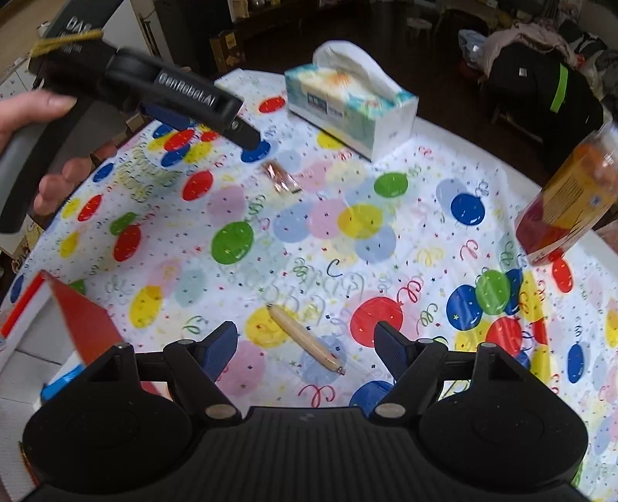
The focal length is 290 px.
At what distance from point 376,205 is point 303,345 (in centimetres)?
16.7

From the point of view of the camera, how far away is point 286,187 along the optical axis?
1.069ft

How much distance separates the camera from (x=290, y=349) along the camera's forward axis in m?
0.245

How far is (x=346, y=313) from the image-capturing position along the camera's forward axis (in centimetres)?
25.6

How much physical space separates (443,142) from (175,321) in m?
0.402

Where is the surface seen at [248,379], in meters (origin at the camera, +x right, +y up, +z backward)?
(-0.050, -0.107, -0.235)

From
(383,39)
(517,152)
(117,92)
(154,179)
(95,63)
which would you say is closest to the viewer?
(95,63)

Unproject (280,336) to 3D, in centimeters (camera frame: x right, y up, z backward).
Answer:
(-2.2, -7.0, -25.1)

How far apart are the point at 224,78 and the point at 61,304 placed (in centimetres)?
49.1

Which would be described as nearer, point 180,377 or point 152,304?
point 180,377

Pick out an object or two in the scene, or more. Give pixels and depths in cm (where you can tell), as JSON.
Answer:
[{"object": "tan sausage stick", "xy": [305, 340], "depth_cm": 24.2}, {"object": "yellow label", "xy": [572, 193]}]

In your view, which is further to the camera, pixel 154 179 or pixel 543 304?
pixel 154 179

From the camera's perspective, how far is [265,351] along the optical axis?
245 mm

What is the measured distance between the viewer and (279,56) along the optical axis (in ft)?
6.145

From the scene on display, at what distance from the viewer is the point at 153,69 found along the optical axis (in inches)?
4.49

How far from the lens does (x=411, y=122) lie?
1.063 feet

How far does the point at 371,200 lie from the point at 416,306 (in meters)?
0.126

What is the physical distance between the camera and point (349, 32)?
2.093m
